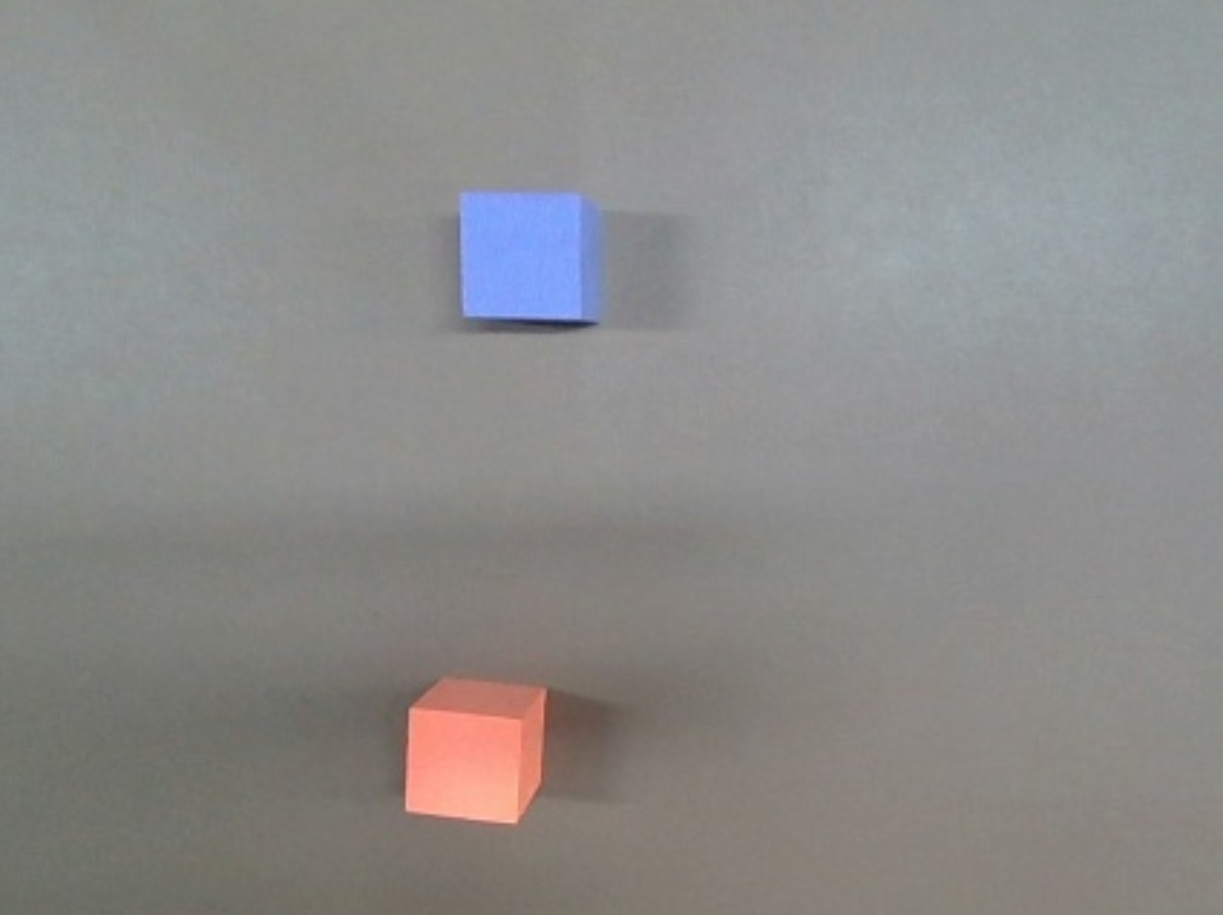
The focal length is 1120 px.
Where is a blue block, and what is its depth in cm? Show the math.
Position in the image: (528, 243)
Endpoints: (530, 194), (530, 320)
Size in the image = 320 - 194 = 126 px
Real size ~ 6.1 cm
Distance = focal length * real size / size in the image = 1120 * 6.1 / 126 = 54.2 cm
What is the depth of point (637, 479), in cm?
62.5
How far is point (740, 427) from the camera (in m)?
0.617
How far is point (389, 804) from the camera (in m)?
0.668
